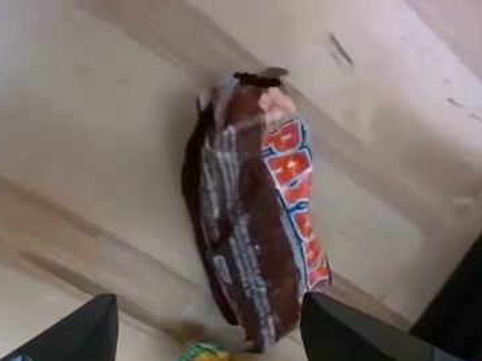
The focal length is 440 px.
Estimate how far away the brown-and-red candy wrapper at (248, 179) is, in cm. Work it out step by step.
Physical size ≈ 8.1 cm
Endpoints: (232, 76), (274, 343)
Size in pixels = √((274 − 232)² + (343 − 76)²) = 270 px
Distance from the camera = focal length × physical size ÷ size in pixels = 440 × 8.1 ÷ 270 = 13.2 cm
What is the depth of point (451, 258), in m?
0.18
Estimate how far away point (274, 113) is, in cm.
12.7
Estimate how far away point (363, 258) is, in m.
0.17
